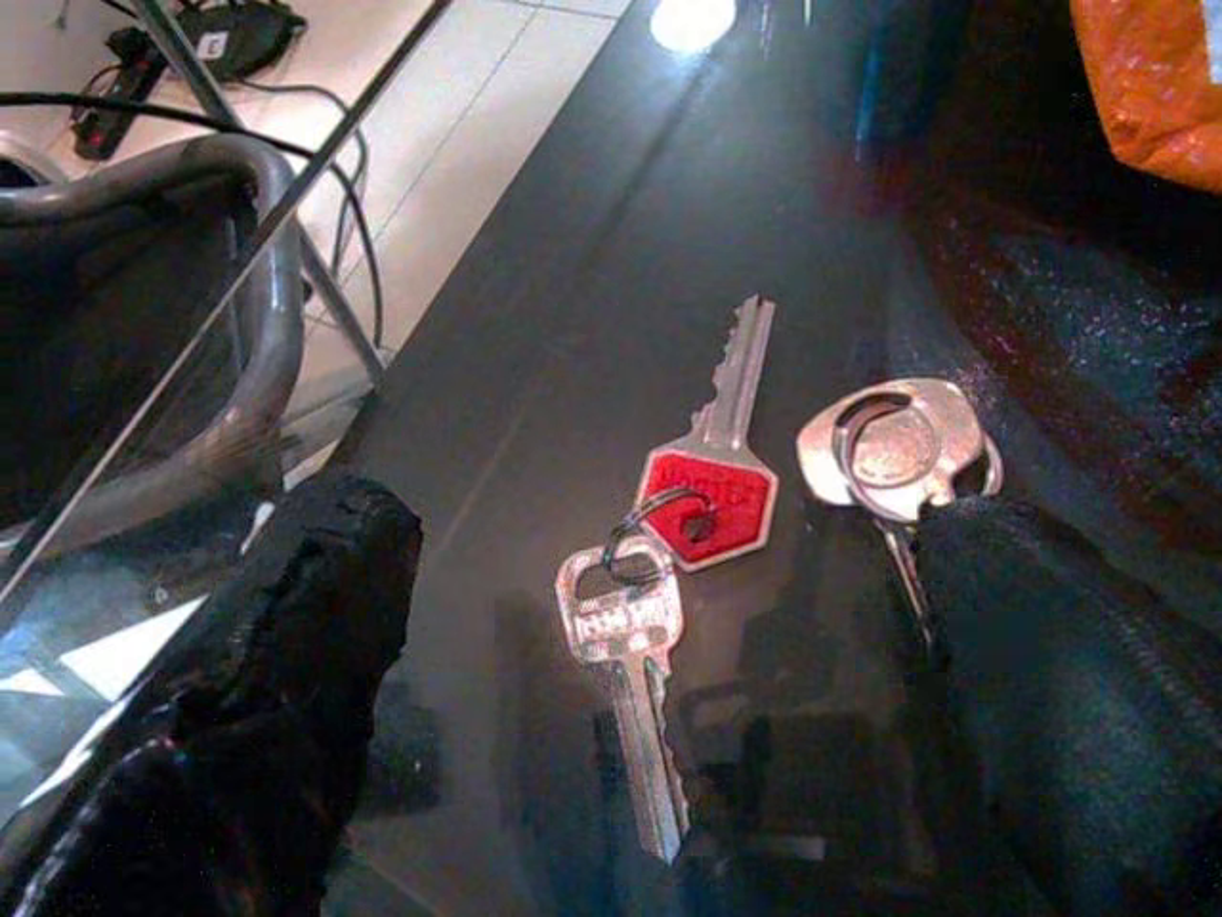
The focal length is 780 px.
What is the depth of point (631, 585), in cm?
12.4
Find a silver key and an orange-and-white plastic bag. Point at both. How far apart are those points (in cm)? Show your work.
Silver key: at (621, 631), depth ≈ 12.0 cm
Orange-and-white plastic bag: at (1152, 52), depth ≈ 11.6 cm
Gap across the image ≈ 11.8 cm
Depth gap = 12.0 − 11.6 = 0.4 cm
Distance = √(gap across the image² + depth gap²) = √(11.8² + 0.4²) = 11.8 cm
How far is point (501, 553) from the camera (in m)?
0.17
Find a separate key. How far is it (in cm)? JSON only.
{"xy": [711, 459], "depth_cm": 14.4}
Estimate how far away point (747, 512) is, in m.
0.14
